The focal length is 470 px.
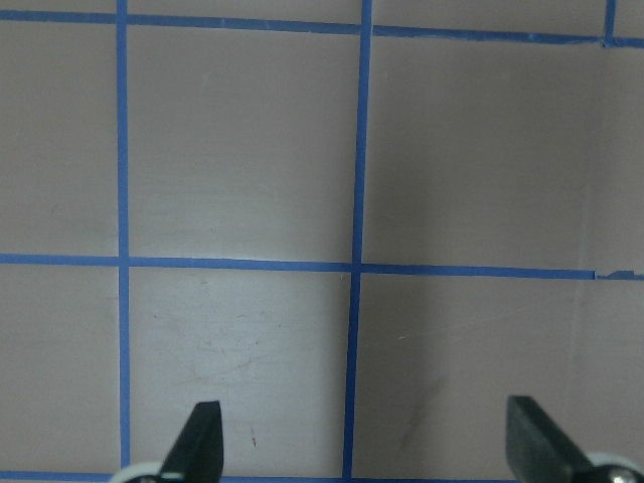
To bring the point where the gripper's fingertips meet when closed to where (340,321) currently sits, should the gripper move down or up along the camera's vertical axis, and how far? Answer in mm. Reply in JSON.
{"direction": "down", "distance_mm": 26}

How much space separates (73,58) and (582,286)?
1.876 feet

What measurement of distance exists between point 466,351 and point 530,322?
2.98 inches

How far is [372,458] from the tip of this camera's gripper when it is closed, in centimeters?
39.9

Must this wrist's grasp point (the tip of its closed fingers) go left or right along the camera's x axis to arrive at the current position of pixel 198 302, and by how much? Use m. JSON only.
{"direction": "left", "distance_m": 0.145}

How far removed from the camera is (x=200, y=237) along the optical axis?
48.2 cm

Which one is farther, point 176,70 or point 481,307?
point 481,307

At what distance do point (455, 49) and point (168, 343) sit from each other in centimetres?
42.3

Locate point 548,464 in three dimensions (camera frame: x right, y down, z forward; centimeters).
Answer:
(5.7, 5.6, 11.7)

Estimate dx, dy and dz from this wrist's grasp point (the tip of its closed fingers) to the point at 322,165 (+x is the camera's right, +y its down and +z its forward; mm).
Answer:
(-15, -137, 317)

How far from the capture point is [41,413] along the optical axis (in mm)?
499

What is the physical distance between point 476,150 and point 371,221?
130 mm

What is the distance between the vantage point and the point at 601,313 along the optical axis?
0.50 m

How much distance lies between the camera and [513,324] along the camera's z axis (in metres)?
0.50

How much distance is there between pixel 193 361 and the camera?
1.631ft

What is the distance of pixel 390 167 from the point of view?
479 mm

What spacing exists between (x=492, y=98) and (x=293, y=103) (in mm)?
202

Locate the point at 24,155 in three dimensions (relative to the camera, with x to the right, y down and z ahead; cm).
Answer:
(-30.2, -8.9, 46.8)

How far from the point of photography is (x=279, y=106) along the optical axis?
470 millimetres

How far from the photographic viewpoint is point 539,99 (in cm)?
47.6

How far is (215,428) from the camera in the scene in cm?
13.8

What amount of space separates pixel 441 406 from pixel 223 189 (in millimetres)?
329

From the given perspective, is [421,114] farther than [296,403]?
No

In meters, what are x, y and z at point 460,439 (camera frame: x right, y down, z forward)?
(0.150, 0.216, 0.514)

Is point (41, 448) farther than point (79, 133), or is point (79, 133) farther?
point (41, 448)
